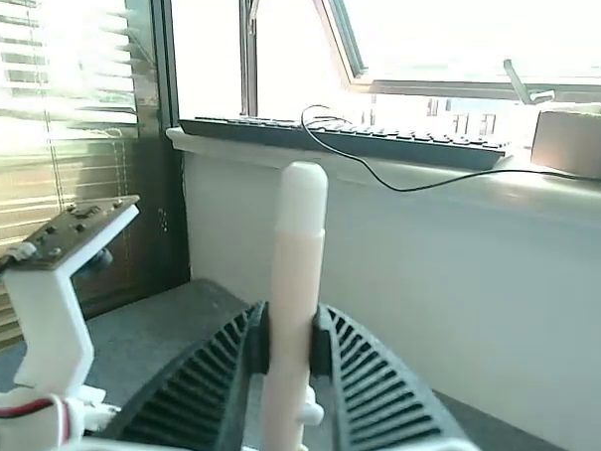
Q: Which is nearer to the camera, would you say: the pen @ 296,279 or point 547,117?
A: I'd say the pen @ 296,279.
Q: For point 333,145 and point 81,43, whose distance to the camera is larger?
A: Point 81,43 lies farther out.
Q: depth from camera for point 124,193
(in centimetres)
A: 73.5 centimetres or so.
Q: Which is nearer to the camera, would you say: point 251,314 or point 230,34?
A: Point 251,314, it seems.
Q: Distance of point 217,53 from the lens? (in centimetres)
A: Looks like 78.1 centimetres.
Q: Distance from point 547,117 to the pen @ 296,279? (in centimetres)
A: ~36.5 centimetres
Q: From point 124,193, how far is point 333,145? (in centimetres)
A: About 39.9 centimetres apart.
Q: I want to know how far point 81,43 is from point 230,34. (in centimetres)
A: That's roughly 24.7 centimetres.
